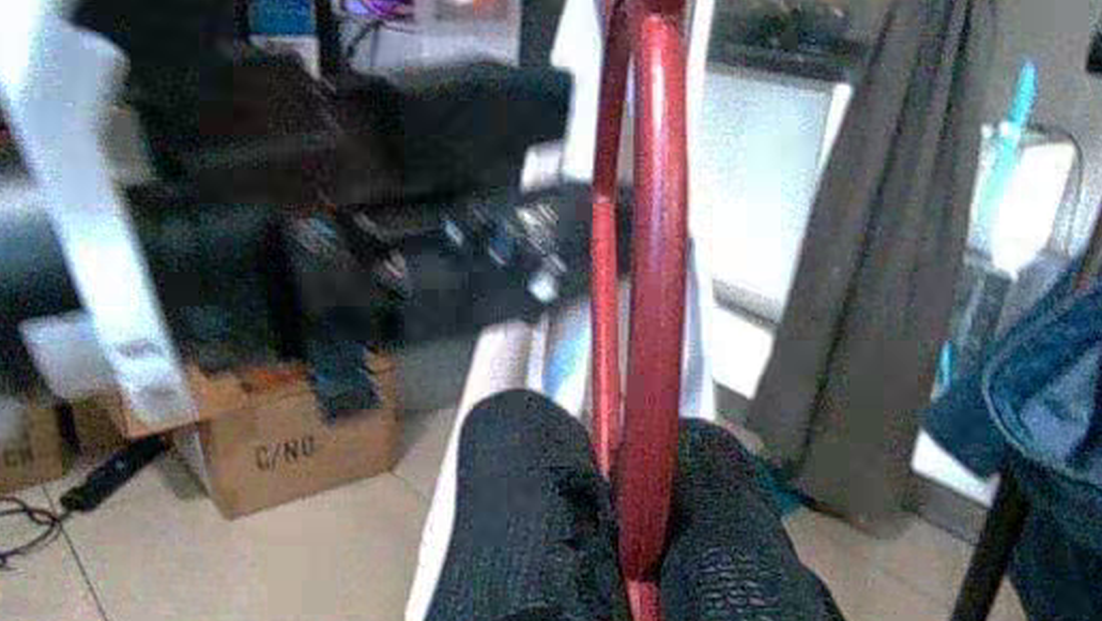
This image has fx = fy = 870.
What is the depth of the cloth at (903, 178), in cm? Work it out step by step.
Real size ≈ 19.4 cm
Edge pixels: (830, 160), (969, 195)
Apparent size = √((969 - 830)² + (195 - 160)²) = 143 px
Depth = focal length · real size / apparent size = 870 · 19.4 / 143 = 118.0 cm
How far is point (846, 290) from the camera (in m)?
1.294
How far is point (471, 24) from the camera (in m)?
1.315
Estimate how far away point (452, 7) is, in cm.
129.0
